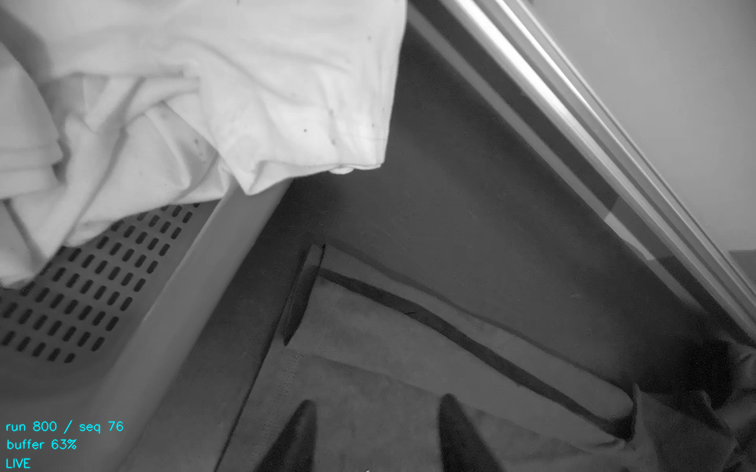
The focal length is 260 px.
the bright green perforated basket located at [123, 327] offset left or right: left by 14.0 cm
